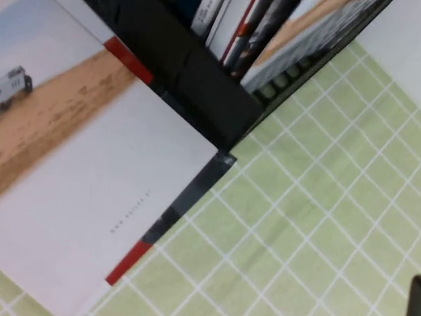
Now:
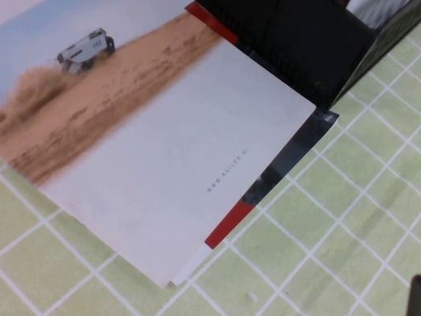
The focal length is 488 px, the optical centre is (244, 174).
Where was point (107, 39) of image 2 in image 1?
[25, 78]
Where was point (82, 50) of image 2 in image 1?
[0, 90]
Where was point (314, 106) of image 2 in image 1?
[216, 149]
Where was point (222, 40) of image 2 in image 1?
[137, 80]
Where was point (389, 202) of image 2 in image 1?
[271, 239]
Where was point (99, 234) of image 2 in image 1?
[9, 275]
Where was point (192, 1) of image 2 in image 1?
[111, 35]
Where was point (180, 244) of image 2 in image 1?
[82, 282]
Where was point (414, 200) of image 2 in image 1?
[294, 237]
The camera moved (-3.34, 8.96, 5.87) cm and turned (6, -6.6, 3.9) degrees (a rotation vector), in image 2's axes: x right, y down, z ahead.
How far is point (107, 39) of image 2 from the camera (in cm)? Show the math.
Same point in image 1: (25, 78)
Lens distortion: small
Without the rotation = (25, 78) rotated by (-6, 6.6, -3.9) degrees = (88, 146)
Disparity in y = 146 − 39 = 107 px
Pixels from centre = 146 − 174 = -28 px
Depth = (focal length × move down − pixels from centre × move ahead) / disparity = (488 × 8.96 − (-28) × 5.87) / 107 = (4372.48 − (-164.36)) / 107 = 4536.84 / 107 = 42.4 cm
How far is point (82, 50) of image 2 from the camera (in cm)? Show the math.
Same point in image 1: (0, 90)
Lens distortion: small
Without the rotation = (0, 90) rotated by (-6, 6.6, -3.9) degrees = (66, 159)
Disparity in y = 159 − 50 = 109 px
Pixels from centre = 159 − 174 = -15 px
Depth = (focal length × move down − pixels from centre × move ahead) / disparity = (488 × 8.96 − (-15) × 5.87) / 109 = (4372.48 − (-88.05)) / 109 = 4460.53 / 109 = 40.9 cm
